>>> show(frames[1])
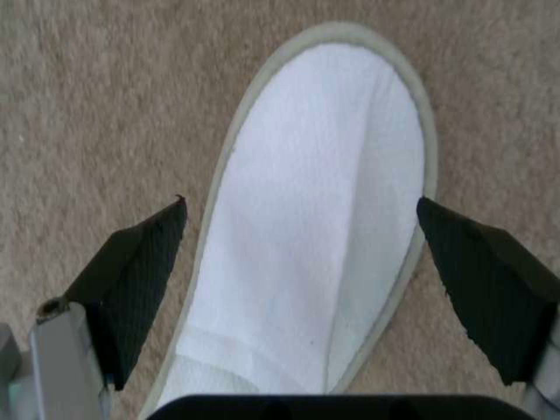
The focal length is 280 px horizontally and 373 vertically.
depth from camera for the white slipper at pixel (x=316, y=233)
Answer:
15.1 centimeters
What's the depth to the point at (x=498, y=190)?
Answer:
13.5 centimeters
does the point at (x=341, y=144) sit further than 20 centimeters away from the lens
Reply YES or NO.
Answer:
NO
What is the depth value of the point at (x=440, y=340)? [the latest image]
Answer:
14.6 centimeters
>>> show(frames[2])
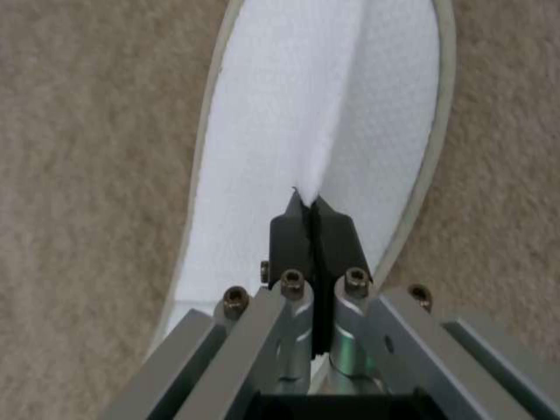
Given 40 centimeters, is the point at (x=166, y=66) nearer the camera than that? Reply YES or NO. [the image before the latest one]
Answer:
YES
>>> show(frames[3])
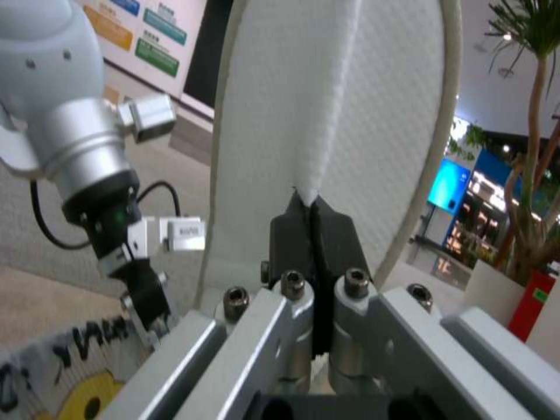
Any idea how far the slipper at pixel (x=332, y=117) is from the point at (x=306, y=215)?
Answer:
3.7 centimeters
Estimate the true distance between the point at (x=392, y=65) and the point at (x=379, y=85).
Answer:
1.0 centimeters
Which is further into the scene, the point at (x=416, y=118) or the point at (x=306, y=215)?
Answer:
the point at (x=416, y=118)
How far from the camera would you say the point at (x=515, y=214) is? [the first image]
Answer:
13.4 centimeters
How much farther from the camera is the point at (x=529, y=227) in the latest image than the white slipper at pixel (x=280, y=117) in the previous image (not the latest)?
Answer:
141.8 centimeters
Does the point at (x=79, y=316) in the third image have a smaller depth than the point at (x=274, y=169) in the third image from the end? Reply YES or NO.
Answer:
NO
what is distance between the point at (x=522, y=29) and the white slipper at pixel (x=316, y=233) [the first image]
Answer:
12.1 centimeters
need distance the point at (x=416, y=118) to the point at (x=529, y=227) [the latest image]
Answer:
197.4 centimeters
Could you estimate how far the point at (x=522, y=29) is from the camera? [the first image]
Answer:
12.9 centimeters
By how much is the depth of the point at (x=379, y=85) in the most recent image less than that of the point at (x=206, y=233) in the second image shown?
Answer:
3.2 centimeters
